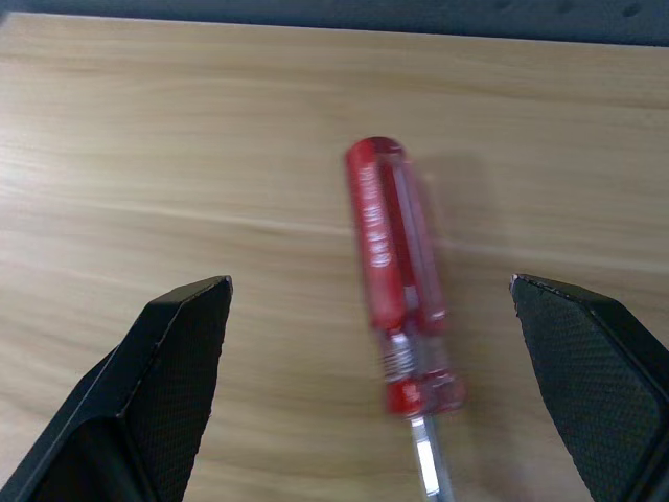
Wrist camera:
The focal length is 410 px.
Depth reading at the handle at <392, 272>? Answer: The camera sees the handle at <392, 272> at a depth of 5.3 inches.
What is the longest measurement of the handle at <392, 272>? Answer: The longest measurement of the handle at <392, 272> is around 3.7 inches.
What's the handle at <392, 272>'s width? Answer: Measured across, the handle at <392, 272> comes to 0.9 inches.
